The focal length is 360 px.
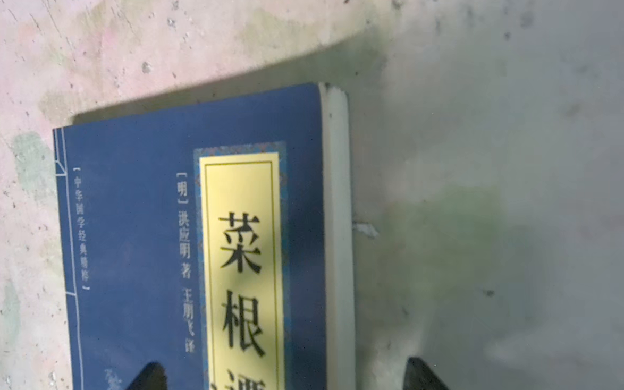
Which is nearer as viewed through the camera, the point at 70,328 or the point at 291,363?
the point at 291,363

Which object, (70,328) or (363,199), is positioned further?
(70,328)

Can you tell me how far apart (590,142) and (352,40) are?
6.1cm

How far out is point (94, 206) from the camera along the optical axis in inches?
5.52

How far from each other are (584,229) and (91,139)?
0.527 feet

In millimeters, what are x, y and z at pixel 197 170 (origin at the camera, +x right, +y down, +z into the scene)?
(-39, -8, 118)

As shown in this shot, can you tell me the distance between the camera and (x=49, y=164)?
164 millimetres

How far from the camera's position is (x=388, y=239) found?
10.6cm

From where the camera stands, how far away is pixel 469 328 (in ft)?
0.332

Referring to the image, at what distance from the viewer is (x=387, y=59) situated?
0.330 ft

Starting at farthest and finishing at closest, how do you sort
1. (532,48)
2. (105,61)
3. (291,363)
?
(105,61)
(291,363)
(532,48)

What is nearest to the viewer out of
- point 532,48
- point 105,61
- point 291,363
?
point 532,48

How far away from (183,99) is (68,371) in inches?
5.67

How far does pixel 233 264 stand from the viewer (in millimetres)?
115

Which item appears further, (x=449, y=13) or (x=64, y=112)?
(x=64, y=112)

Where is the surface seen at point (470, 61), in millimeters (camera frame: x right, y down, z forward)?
(39, -32, 93)

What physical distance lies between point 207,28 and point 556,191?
0.113m

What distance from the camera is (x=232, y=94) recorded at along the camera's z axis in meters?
0.121

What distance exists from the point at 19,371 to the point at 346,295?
0.668 feet

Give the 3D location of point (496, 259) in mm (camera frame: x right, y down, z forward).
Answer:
(46, 15, 97)

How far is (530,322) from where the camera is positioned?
96 millimetres

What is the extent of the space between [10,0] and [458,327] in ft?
0.773

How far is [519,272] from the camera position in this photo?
95mm
